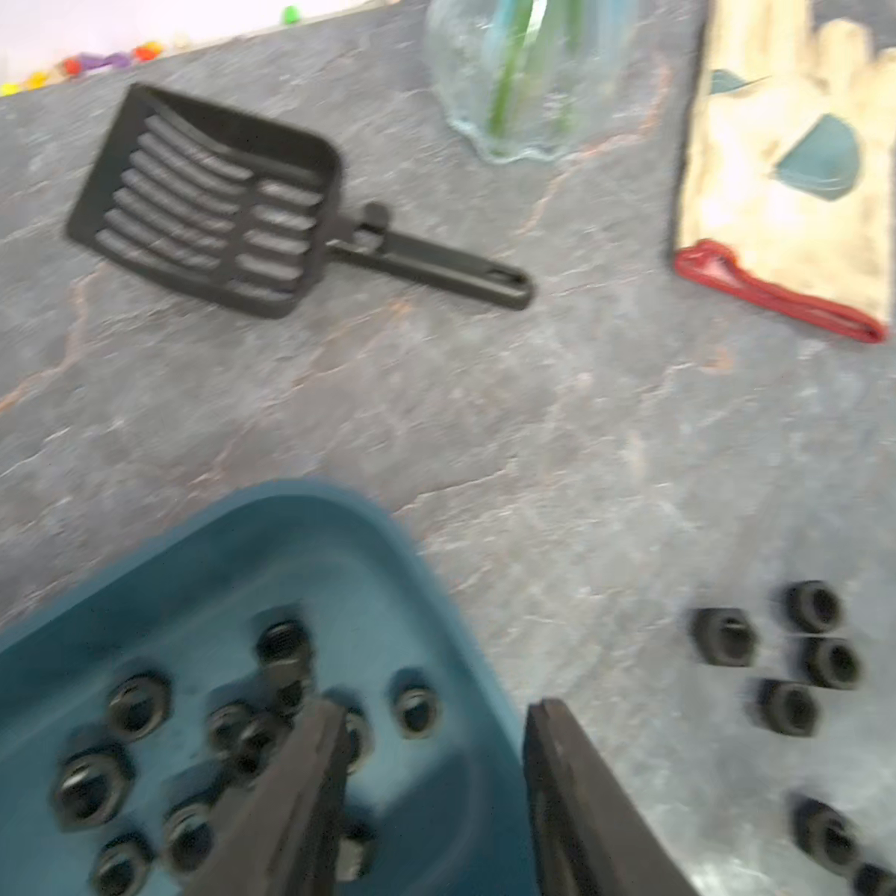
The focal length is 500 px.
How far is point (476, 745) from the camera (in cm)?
20.9
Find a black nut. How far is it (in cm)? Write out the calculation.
Location: (723, 632)
Edges: (694, 637), (756, 637)
Span in the image = 756 - 694 = 62 px
Real span: about 2.7 cm
Distance from the camera = focal length * real span / span in the image = 500 * 2.7 / 62 = 21.8 cm
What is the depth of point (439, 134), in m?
0.315
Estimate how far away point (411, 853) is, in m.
0.202
